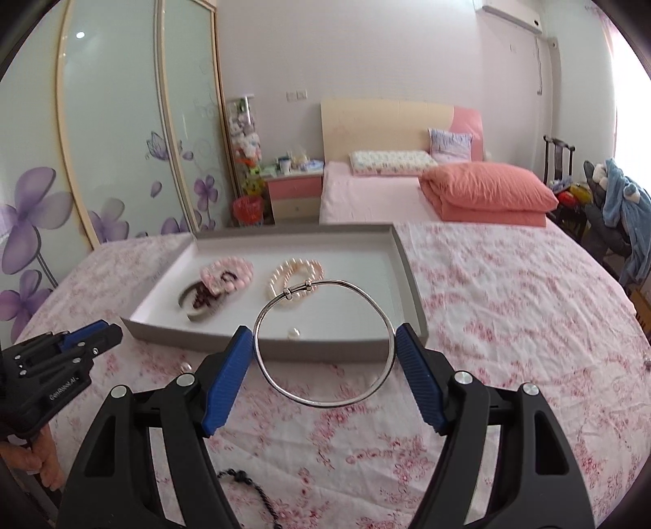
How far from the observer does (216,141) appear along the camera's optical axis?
1.837 m

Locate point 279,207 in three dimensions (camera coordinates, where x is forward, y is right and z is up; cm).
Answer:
(204.4, -38.1, 47.4)

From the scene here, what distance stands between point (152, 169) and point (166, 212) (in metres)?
0.289

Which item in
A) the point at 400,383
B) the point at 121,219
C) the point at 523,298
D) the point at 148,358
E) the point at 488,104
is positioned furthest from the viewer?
the point at 488,104

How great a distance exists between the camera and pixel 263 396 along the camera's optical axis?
7.31 inches

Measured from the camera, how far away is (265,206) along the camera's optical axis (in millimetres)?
2137

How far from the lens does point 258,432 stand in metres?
0.158

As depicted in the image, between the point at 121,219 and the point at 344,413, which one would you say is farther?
the point at 121,219

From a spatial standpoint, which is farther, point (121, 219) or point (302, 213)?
point (302, 213)

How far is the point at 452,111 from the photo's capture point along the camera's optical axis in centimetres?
173.0

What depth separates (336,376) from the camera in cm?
20.0

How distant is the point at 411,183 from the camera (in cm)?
155.8

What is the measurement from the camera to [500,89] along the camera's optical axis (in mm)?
1547

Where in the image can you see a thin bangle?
(324, 344)

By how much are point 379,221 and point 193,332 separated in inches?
40.99

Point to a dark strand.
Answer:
(241, 477)

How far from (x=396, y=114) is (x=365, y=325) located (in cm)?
214.0

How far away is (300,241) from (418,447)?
310 mm

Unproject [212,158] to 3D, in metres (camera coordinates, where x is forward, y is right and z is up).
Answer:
(1.811, -0.930, 0.877)
